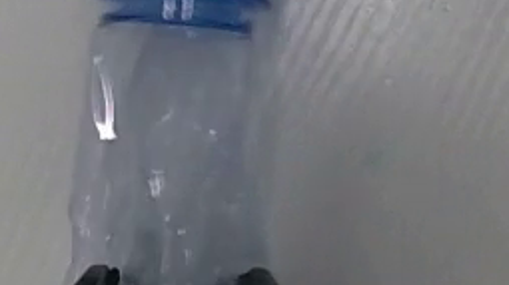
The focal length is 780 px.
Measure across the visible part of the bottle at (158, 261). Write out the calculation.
True span ≈ 3.9 cm
Endpoints: (73, 259), (258, 264)
Span in pixels = sqrt((258 - 73)^2 + (264 - 259)^2) = 185 px
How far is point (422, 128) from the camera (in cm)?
15.0
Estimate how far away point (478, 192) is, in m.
0.149
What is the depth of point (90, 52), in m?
0.159
